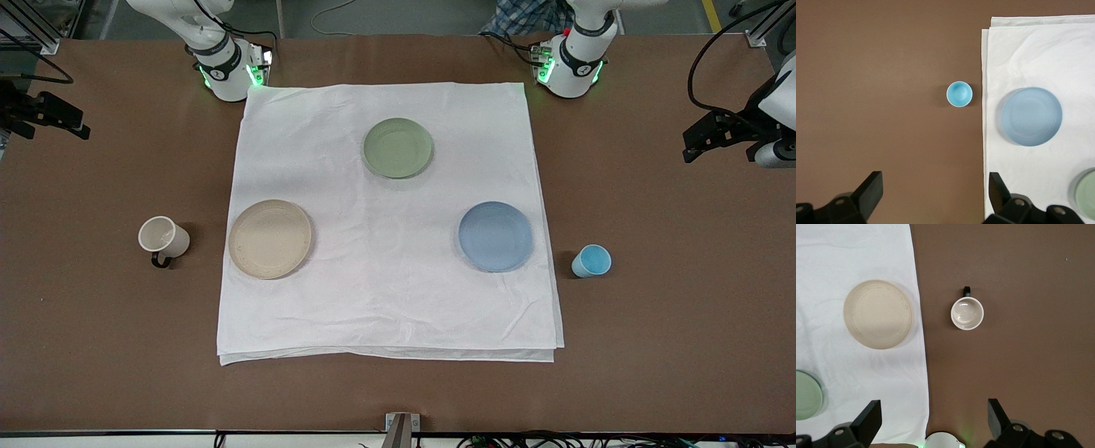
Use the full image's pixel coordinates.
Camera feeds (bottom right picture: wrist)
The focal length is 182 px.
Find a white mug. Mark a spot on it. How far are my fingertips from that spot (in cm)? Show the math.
Where the fingertips would meet: at (934, 402), depth ≈ 16.4 cm
White mug: at (967, 313), depth ≈ 59.5 cm
Ahead = object depth - fingertip depth = 59.5 - 16.4 = 43.1 cm
Right of the fingertips ≈ 8.0 cm
Down from the fingertips ≈ -13.7 cm
Straight-line distance = √(ahead² + right² + down²) = √(43.1² + 8.0² + (-13.7)²) = 45.9 cm
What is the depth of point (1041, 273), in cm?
56.9
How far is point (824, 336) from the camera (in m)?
0.61
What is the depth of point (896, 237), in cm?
54.8
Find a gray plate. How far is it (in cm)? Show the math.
Position in the image: (878, 314)
Opposite edges: (843, 314), (912, 314)
Span in pixels = 912 - 843 = 69 px
True span ≈ 22.5 cm
Distance from the camera = focal length · true span / span in pixels = 182 · 22.5 / 69 = 59.3 cm
